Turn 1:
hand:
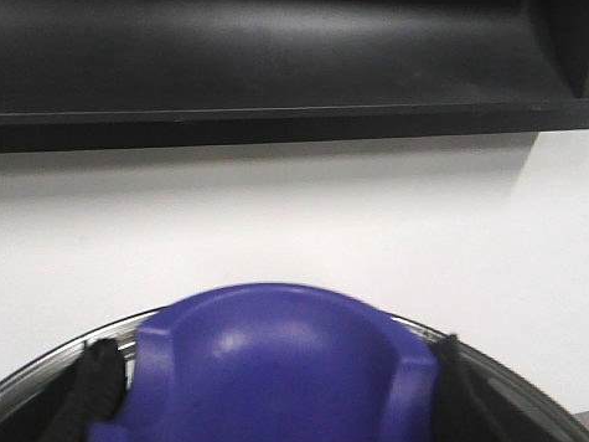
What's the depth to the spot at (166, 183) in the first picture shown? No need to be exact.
Roughly 0.43 metres

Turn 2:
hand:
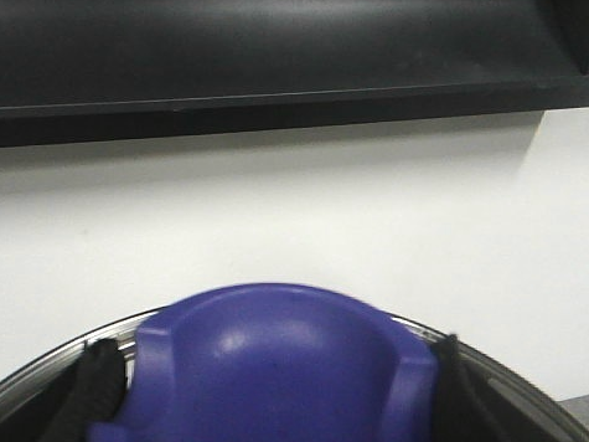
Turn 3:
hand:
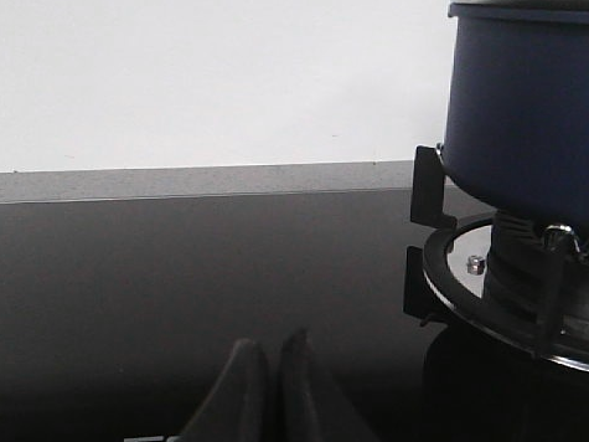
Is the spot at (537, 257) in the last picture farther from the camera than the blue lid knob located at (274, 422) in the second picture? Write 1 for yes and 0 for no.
1

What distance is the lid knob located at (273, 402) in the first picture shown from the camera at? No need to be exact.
Roughly 0.11 metres

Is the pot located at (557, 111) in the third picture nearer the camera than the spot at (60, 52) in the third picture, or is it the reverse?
The pot located at (557, 111) in the third picture

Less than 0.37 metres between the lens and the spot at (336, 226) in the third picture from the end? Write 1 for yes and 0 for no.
0

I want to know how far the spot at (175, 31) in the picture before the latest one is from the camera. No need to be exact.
Roughly 0.36 metres

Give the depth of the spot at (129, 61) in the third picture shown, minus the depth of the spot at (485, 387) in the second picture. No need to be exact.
0.41 metres

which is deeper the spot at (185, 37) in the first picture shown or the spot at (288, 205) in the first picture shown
The spot at (288, 205) in the first picture shown

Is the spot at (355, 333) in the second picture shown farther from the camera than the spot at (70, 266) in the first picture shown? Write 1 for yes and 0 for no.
0

